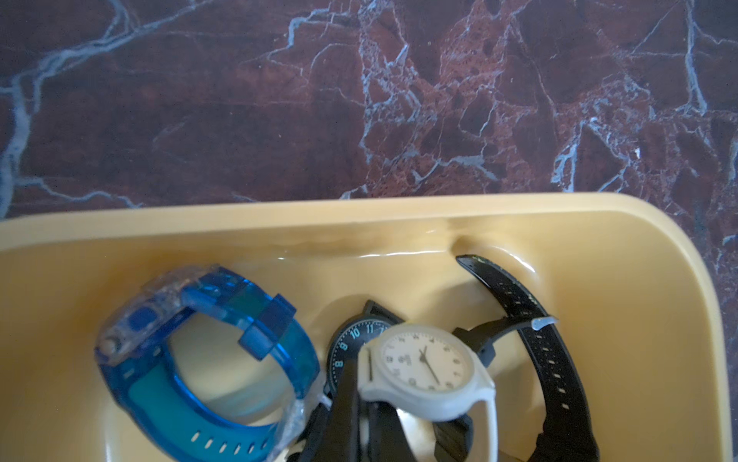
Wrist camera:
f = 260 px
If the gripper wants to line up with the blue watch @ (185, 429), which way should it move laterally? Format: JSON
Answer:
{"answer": "left"}
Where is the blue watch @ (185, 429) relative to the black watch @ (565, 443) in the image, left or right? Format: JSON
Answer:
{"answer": "left"}
